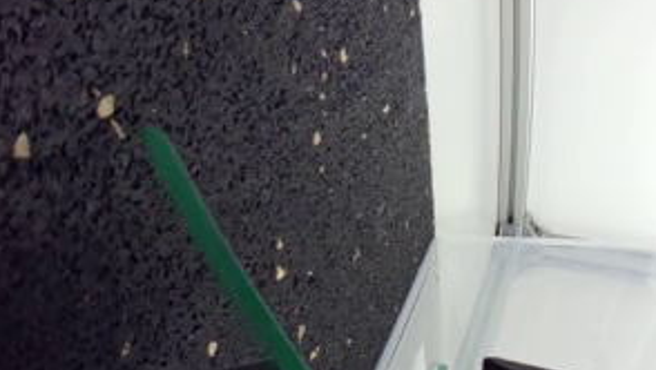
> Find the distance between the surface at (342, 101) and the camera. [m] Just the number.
0.198
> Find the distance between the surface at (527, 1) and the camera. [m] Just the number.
0.555
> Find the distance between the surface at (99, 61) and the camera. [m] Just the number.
0.096
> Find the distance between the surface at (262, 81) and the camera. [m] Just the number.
0.149
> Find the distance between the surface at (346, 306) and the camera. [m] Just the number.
0.226
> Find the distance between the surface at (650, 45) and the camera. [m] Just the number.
0.534
